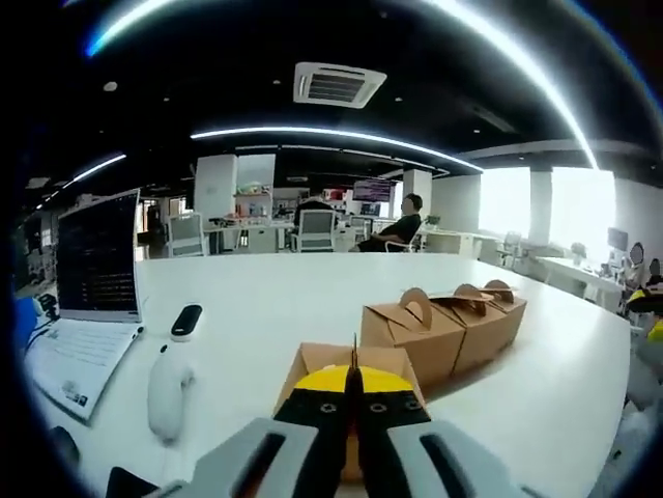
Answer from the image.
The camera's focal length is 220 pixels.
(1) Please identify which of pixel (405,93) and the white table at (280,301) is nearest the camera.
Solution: Pretty sure it's the white table at (280,301).
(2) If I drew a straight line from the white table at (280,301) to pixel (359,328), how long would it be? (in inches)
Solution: Close to 7.9 inches.
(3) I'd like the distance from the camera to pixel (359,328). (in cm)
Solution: Pixel (359,328) sits about 38.5 centimeters away.
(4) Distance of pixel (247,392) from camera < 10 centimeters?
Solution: no
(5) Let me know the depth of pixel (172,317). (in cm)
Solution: The depth is 33.0 centimeters.
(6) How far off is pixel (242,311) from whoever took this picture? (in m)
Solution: The camera is 0.407 meters from pixel (242,311).
